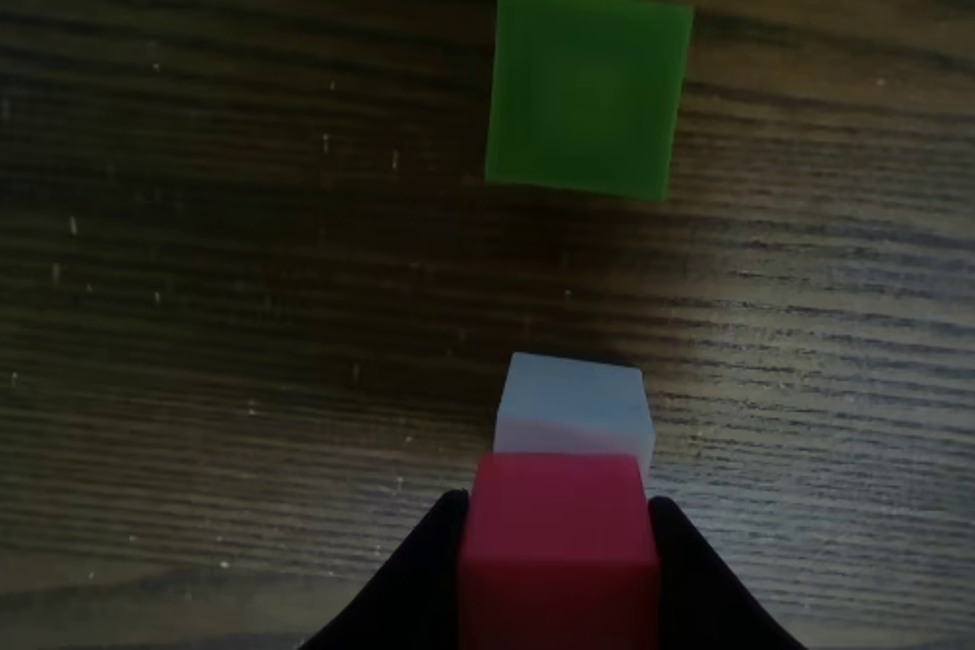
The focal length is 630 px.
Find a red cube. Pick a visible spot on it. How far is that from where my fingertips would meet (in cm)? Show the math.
Where the fingertips would meet: at (550, 535), depth ≈ 9.6 cm
Red cube: at (560, 573), depth ≈ 7.9 cm
Forward = object depth - fingertip depth = 7.9 - 9.6 = -1.7 cm
Right of the fingertips ≈ 0.1 cm
Down from the fingertips ≈ -0.1 cm
Straight-line distance = sqrt(forward^2 + right^2 + down^2) = sqrt((-1.7)^2 + 0.1^2 + (-0.1)^2) = 1.7 cm
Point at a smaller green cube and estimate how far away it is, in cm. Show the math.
Location: (590, 51)
Opposite edges: (494, 82), (677, 103)
Apparent size = sqrt((677 - 494)^2 + (103 - 82)^2) = 184 px
Real size ≈ 2.5 cm
Distance from the camera = focal length * real size / apparent size = 630 * 2.5 / 184 = 8.6 cm
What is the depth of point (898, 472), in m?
0.128
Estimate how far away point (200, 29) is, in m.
0.109
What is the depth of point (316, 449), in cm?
13.2
